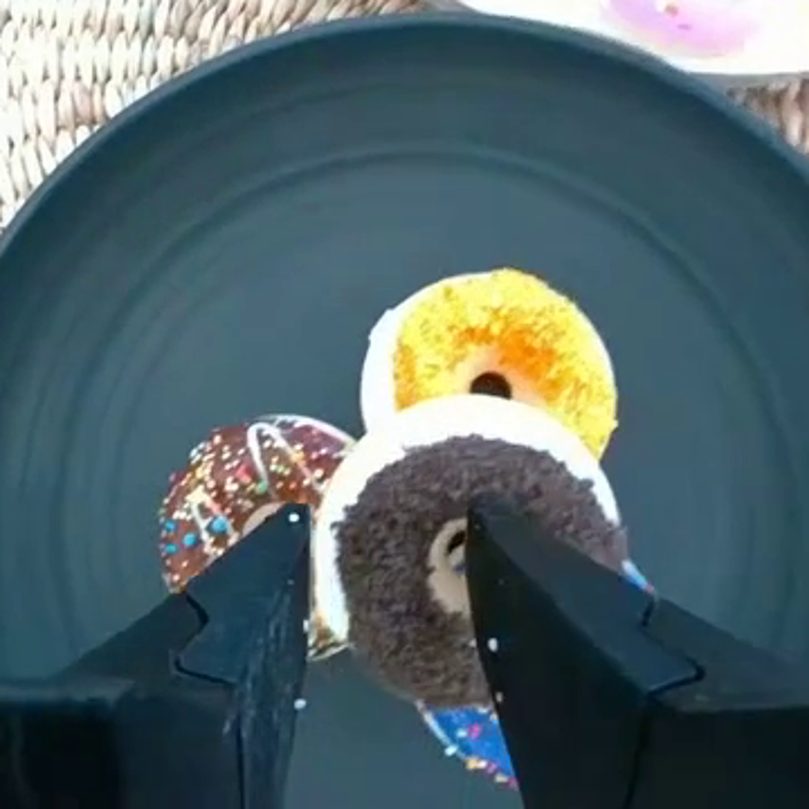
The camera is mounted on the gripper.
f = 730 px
Sideways move to line up with the chocolate sprinkled donut at [228, 484], please.
A: left: 2.4 centimeters B: right: 2.4 centimeters
Answer: A
Shift the hand to face the black plate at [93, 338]: how much over and up or down?
A: right: 5.4 centimeters, then up: 1.7 centimeters B: left: 5.4 centimeters, then up: 1.7 centimeters
Answer: B
Give the depth of the orange donut at [486, 360] relative to the camera.
A: 30.4 centimeters B: 13.8 centimeters C: 20.5 centimeters D: 45.2 centimeters
Answer: B
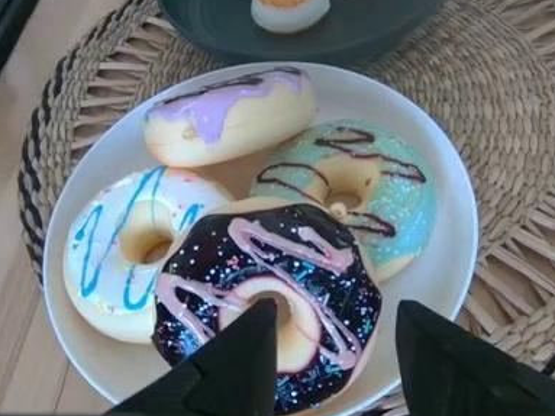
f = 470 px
Sideways move to line up with the purple-iced donut at [232, 116], please.
A: right: 3.7 centimeters B: left: 3.7 centimeters
Answer: B
Shift the hand to face the white plate at [89, 347]: how much over and up or down?
A: right: 9.2 centimeters, then up: 4.5 centimeters B: left: 9.2 centimeters, then up: 4.5 centimeters C: right: 9.2 centimeters, then down: 4.5 centimeters D: left: 9.2 centimeters, then down: 4.5 centimeters
Answer: D
Give the depth of the white plate at [89, 347] relative to the camera.
A: 4.0 centimeters B: 18.7 centimeters C: 6.7 centimeters D: 11.2 centimeters
Answer: B
